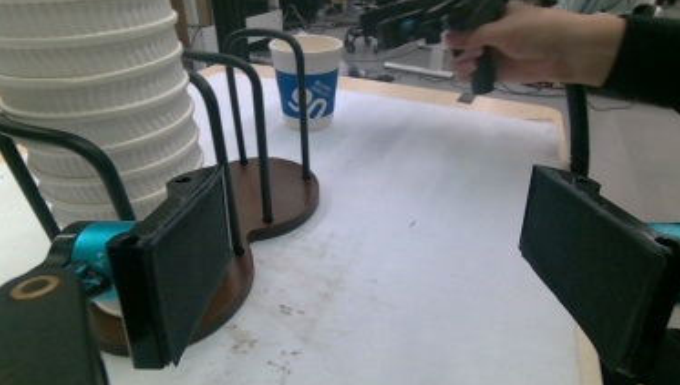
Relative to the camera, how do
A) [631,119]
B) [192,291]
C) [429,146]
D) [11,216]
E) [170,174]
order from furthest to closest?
[631,119], [429,146], [11,216], [170,174], [192,291]

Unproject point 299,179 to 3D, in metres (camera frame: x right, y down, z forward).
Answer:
(-0.035, -0.011, 0.345)

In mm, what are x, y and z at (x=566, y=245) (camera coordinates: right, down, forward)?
(49, 11, 85)

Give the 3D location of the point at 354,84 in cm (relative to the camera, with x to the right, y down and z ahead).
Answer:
(2.2, -16.6, 60.6)

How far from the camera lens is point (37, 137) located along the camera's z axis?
14.9 centimetres

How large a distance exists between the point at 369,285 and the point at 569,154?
0.291 meters

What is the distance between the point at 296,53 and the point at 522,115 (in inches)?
13.51

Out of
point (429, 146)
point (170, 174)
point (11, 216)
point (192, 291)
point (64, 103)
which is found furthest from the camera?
point (429, 146)

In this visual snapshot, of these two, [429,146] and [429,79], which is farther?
[429,79]

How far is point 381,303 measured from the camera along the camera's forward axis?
0.806 ft

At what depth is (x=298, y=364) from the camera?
0.696 ft

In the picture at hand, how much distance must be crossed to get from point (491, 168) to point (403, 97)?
0.222 m

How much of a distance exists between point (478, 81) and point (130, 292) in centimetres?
39.5

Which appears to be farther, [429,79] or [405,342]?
[429,79]

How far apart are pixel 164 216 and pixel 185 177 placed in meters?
0.022

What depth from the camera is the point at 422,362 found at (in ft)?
0.699

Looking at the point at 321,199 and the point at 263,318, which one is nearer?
the point at 263,318

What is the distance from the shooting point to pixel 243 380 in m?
0.204

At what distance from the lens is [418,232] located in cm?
30.4

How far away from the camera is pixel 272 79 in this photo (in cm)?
61.8

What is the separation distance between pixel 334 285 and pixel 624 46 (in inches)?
12.50

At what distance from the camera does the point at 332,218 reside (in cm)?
31.8

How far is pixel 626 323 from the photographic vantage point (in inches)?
2.67
